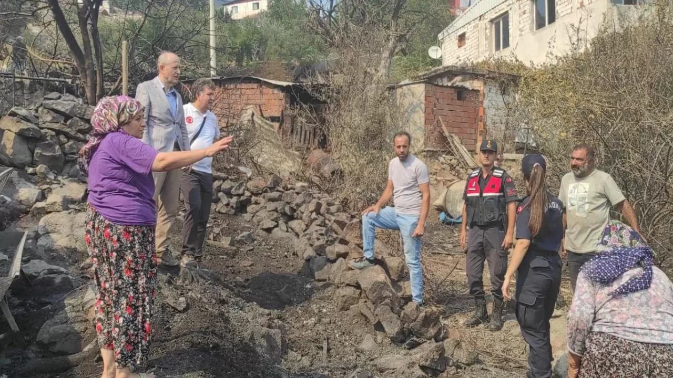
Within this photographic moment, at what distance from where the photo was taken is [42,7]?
1014cm

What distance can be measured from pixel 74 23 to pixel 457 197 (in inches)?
373

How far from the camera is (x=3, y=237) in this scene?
16.8 feet

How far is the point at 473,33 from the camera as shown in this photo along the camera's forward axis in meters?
22.5

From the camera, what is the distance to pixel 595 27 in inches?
559

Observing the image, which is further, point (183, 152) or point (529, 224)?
point (529, 224)

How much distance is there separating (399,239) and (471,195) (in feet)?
8.27

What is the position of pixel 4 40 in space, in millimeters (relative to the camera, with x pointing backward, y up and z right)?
(-11312, 3329, -7403)

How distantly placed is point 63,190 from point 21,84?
3614 mm

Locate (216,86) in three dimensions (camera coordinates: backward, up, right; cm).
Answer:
(-1234, 249, -291)

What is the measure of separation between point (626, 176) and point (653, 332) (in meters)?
4.92

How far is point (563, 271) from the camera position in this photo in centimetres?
759

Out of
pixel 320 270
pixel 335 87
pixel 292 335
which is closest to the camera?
pixel 292 335

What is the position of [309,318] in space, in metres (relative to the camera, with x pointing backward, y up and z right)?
(-5.23, -1.34, -0.27)

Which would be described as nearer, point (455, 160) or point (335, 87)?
point (335, 87)

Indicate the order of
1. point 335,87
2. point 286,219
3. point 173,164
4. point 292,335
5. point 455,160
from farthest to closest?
point 455,160 → point 335,87 → point 286,219 → point 292,335 → point 173,164

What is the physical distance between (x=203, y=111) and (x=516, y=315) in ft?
11.5

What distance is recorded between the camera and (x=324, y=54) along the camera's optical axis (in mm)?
18609

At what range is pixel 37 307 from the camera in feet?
13.7

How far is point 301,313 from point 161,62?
9.33 feet

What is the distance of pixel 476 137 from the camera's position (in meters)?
15.0

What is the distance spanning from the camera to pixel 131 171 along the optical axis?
114 inches

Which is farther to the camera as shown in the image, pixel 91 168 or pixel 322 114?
pixel 322 114
